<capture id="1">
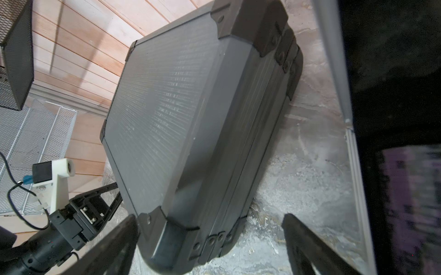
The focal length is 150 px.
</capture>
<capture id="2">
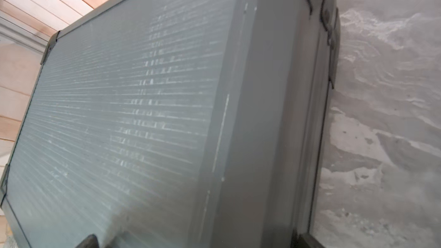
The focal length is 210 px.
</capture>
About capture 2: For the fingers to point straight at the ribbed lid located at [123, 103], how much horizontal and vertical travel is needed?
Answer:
0.045 m left, 0.045 m up.
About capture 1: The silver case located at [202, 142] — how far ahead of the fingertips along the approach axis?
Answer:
About 0.028 m.
